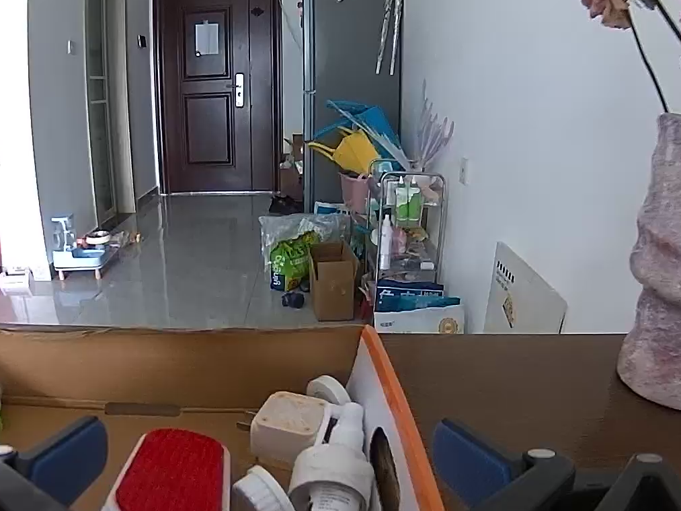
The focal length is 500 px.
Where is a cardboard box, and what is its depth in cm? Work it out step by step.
Location: (333, 282)
Opposite edges: (312, 282), (355, 281)
Apparent size = sqrt((355 - 312)^2 + (282 - 281)^2) = 43 px
Actual size: about 18.4 cm
Depth = focal length * actual size / apparent size = 500 * 18.4 / 43 = 214.0 cm
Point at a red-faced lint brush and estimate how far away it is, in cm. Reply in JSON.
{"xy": [170, 491], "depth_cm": 21.0}
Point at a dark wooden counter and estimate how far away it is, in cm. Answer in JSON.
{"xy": [540, 390], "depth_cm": 37.4}
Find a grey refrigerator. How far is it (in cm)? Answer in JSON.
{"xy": [355, 87], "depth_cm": 263.7}
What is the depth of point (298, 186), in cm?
379.8
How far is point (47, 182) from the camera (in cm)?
259.7
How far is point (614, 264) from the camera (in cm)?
75.2
